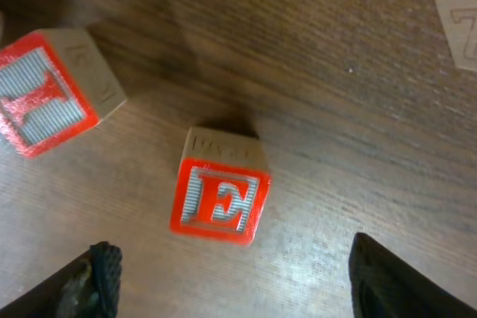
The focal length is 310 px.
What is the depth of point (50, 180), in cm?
13.3
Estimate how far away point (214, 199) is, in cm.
10.6
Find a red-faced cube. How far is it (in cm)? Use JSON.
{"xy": [222, 188], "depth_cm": 10.4}
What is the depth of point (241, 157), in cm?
10.9
